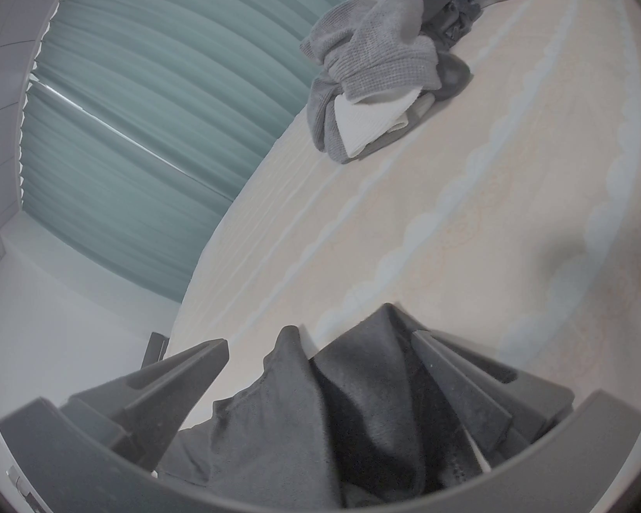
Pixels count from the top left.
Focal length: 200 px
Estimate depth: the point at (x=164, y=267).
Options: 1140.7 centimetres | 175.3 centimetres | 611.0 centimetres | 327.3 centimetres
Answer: 175.3 centimetres
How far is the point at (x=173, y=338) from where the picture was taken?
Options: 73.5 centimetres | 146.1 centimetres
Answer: 73.5 centimetres
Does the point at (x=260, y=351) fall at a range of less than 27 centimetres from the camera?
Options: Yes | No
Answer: Yes
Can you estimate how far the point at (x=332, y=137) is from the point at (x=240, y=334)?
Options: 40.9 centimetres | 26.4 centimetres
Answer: 26.4 centimetres
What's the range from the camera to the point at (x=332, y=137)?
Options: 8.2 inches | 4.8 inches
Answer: 8.2 inches
